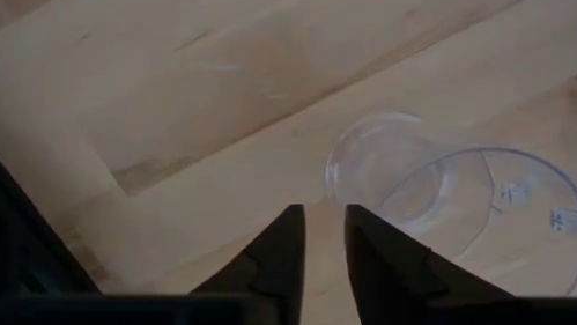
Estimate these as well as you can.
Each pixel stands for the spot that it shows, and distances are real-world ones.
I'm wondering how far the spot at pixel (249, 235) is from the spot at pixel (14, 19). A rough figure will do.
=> Approximately 6 inches.
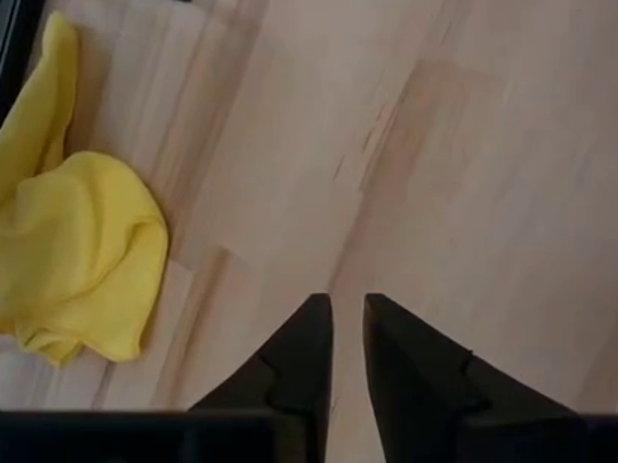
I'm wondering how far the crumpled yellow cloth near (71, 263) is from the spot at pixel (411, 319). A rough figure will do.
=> Approximately 13 inches.
